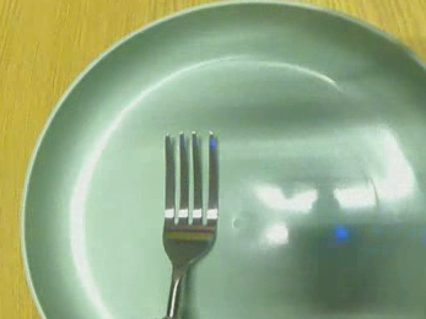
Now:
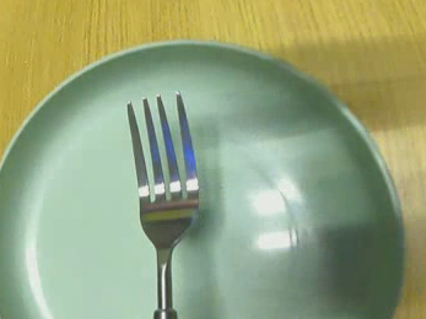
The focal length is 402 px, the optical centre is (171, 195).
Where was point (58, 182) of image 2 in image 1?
[113, 142]
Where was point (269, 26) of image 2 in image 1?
[352, 3]
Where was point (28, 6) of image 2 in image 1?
out of view
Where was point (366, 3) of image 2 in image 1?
out of view
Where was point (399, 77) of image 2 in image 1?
out of view
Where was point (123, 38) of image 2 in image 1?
out of view
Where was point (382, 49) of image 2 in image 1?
out of view
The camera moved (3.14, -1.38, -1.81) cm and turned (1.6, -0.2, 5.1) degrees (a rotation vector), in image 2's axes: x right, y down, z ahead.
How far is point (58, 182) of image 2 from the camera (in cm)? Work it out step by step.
Same point in image 1: (113, 142)
Lens distortion: too large to triangulate
Depth ≈ 21.3 cm
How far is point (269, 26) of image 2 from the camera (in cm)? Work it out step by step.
Same point in image 1: (352, 3)
Lens distortion: too large to triangulate
Depth ≈ 19.0 cm
